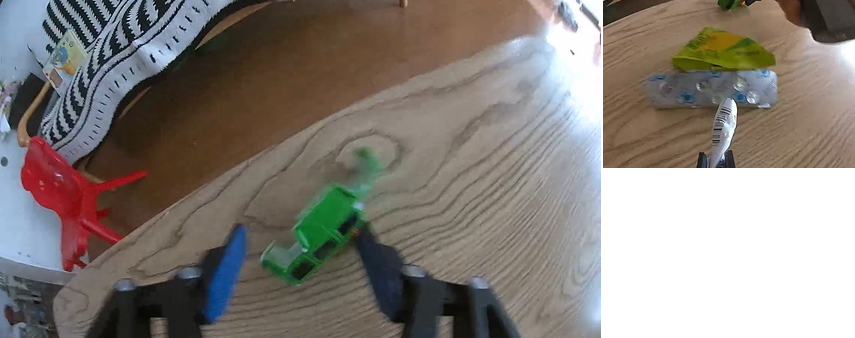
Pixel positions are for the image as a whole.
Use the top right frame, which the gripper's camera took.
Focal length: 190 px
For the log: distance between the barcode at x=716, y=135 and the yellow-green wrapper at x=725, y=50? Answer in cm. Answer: 6.8
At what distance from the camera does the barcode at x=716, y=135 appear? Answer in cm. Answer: 11.8
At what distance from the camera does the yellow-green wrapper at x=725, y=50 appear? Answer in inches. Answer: 5.6
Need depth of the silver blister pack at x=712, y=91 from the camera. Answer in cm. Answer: 14.9
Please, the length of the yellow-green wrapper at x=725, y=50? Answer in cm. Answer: 7.0
